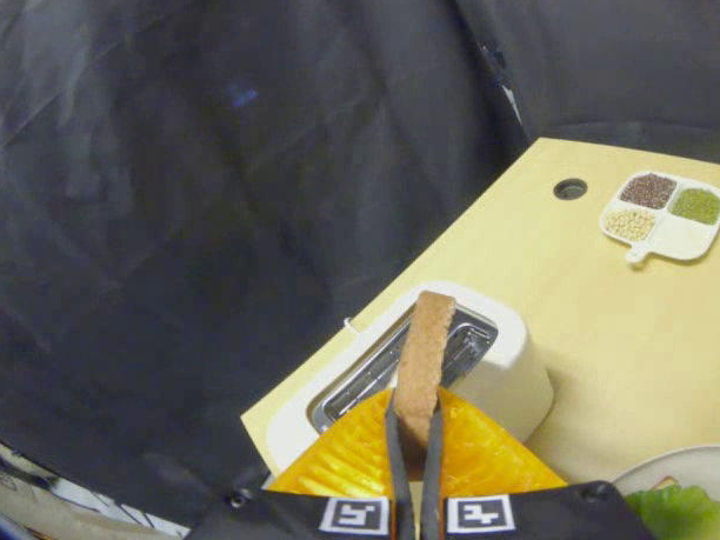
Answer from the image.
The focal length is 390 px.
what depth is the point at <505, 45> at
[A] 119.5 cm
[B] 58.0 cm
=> [B] 58.0 cm
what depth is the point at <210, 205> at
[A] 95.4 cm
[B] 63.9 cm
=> [B] 63.9 cm
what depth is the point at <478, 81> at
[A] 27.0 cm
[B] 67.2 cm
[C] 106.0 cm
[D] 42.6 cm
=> [B] 67.2 cm
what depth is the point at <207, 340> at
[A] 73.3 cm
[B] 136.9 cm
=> [A] 73.3 cm
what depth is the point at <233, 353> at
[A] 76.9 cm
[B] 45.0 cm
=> [A] 76.9 cm
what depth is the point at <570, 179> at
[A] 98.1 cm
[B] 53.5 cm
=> [B] 53.5 cm
